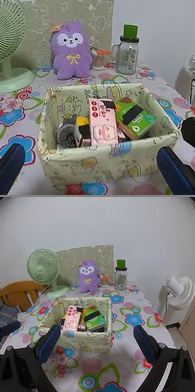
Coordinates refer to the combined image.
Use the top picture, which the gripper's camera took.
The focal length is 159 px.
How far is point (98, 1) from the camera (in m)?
0.545
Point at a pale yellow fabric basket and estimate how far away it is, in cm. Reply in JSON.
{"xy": [109, 159], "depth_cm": 19.1}
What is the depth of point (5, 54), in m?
0.395
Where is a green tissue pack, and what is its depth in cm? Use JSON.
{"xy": [133, 118], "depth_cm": 24.7}
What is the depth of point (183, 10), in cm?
61.5
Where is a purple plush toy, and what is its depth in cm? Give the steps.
Pixel: (71, 49)
Endpoints: (52, 52), (89, 48)
Size in pixels = √((89 − 52)² + (52 − 48)²) = 37 px
Real size ≈ 13.2 cm
Depth = focal length × real size / size in pixels = 159 × 13.2 / 37 = 56.7 cm
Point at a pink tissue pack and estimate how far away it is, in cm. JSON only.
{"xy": [103, 125], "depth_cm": 22.7}
